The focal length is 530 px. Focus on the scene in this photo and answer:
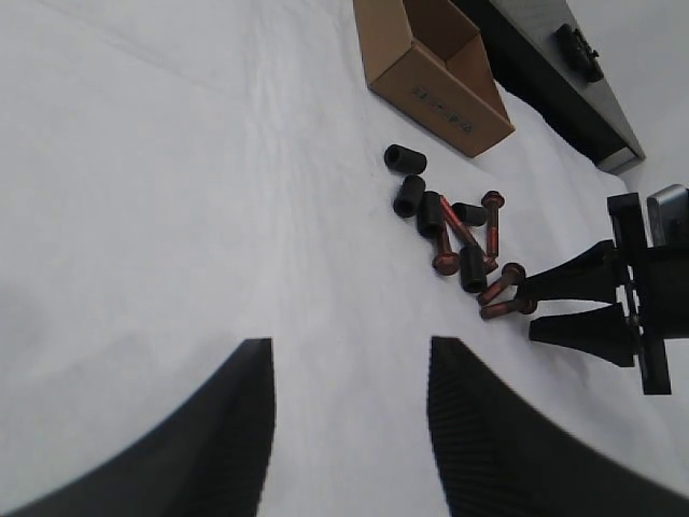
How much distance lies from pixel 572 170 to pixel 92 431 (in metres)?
0.740

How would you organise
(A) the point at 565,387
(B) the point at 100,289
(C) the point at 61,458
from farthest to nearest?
(A) the point at 565,387, (B) the point at 100,289, (C) the point at 61,458

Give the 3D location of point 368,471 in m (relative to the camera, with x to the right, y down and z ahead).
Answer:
(0.011, 0.113, 0.257)

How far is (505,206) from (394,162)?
18.0 cm

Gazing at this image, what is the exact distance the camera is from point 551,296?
0.399 meters

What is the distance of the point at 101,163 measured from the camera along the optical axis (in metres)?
0.234

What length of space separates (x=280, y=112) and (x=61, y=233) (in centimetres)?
17.2

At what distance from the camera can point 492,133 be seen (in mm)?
496

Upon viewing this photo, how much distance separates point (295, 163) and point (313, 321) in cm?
10.6

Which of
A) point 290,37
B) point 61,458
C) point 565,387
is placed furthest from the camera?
point 565,387

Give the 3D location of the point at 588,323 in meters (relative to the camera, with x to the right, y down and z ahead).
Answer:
(0.160, 0.058, 0.352)

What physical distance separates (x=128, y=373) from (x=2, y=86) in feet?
0.420

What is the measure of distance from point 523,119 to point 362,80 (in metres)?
0.362

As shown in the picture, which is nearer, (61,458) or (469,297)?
(61,458)

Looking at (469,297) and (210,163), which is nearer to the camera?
(210,163)

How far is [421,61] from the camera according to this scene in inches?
16.74

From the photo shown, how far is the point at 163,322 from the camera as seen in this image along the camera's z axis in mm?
219

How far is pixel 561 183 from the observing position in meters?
0.709

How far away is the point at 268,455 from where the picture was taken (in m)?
0.113

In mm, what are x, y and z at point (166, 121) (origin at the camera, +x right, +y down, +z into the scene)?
(-91, -58, 272)

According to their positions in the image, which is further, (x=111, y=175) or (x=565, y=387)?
(x=565, y=387)

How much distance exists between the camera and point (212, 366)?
22.5cm

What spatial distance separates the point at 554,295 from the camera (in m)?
0.398
